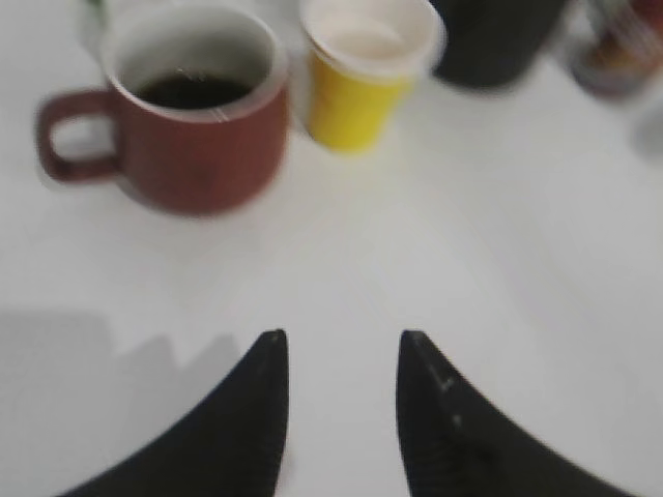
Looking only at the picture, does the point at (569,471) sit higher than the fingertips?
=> No.
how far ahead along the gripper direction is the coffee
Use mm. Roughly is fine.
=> 152 mm.
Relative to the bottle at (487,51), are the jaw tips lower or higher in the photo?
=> Lower.
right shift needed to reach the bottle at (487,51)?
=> Yes.
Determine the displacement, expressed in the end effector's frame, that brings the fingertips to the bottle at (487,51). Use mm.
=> Right 84 mm, then up 64 mm, then forward 206 mm.
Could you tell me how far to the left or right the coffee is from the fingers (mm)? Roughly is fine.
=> Left 76 mm.
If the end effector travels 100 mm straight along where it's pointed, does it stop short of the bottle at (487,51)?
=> Yes.
